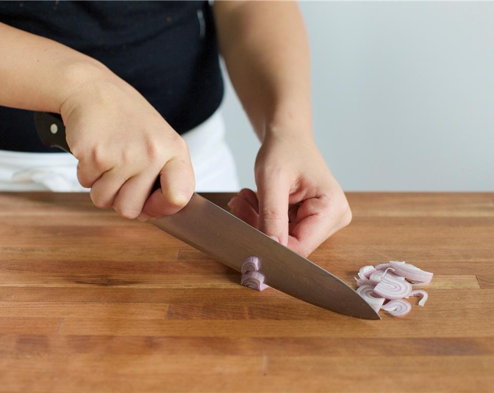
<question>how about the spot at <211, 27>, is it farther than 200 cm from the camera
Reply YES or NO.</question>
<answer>NO</answer>
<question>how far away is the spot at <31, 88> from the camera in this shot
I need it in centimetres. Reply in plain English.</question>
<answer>Maybe 77.0 cm.</answer>
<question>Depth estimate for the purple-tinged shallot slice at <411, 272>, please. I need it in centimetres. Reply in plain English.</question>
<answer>Its depth is about 72.6 cm.</answer>
